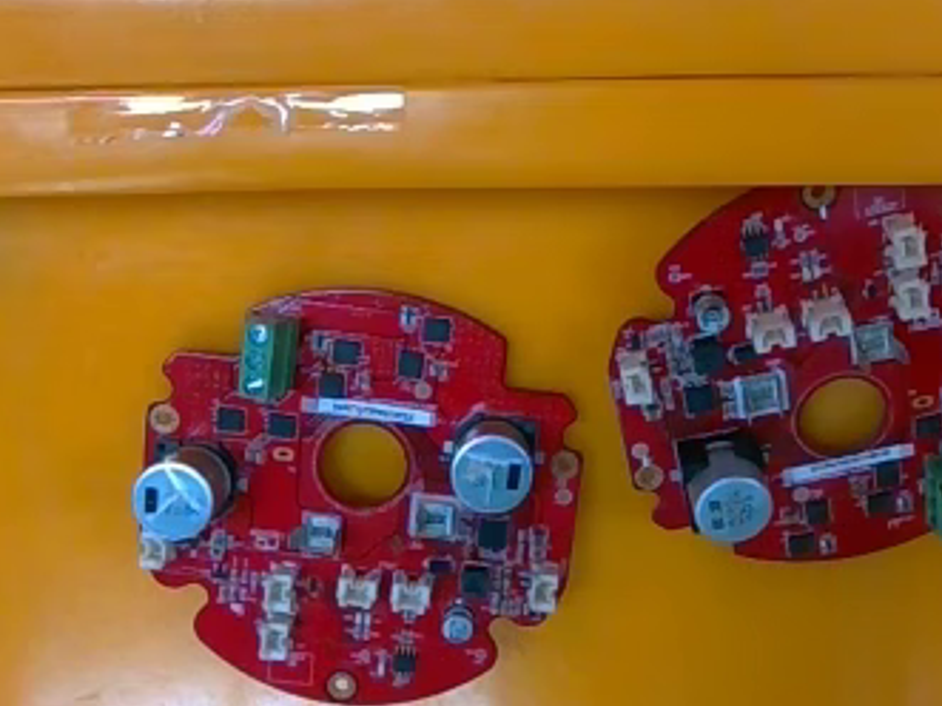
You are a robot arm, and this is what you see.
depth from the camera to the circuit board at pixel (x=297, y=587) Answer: Around 23.7 centimetres
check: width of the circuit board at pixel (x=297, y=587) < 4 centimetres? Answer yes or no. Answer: No
